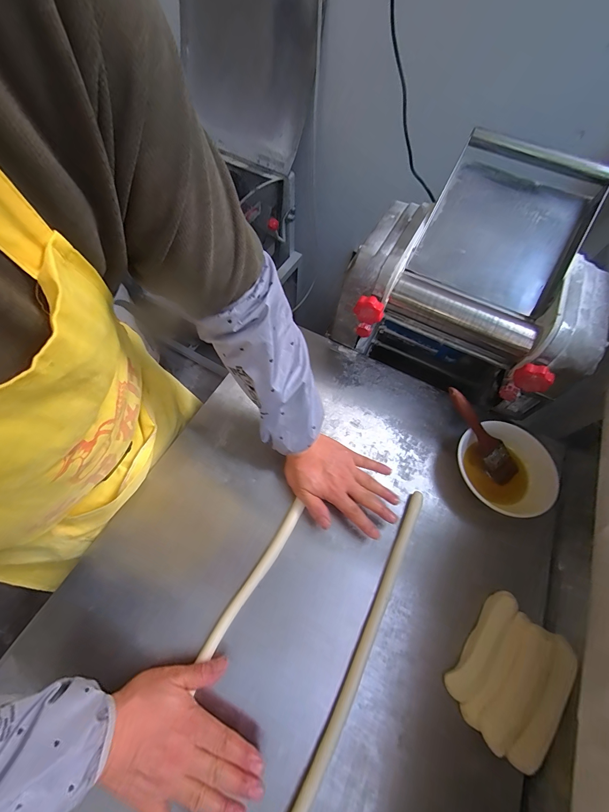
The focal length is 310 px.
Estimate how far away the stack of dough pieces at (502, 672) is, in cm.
38.0
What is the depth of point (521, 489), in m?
0.477
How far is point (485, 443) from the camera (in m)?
0.495
